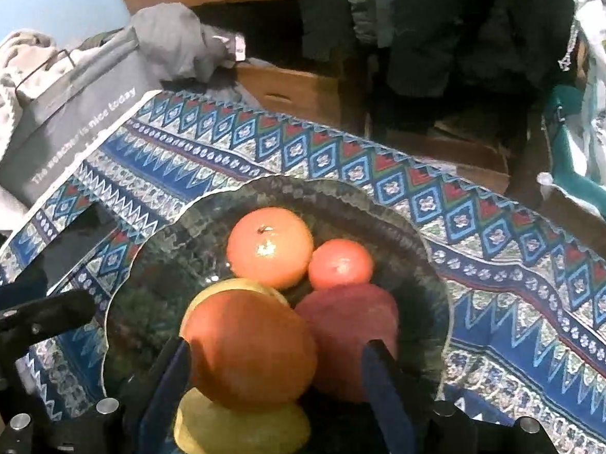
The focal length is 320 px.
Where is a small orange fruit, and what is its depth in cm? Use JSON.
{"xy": [340, 260], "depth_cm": 21.4}
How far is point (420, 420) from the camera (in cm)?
6.9
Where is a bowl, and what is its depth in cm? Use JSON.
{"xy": [180, 260], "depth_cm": 29.2}
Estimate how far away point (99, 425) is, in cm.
6.5
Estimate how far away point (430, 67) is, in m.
0.37
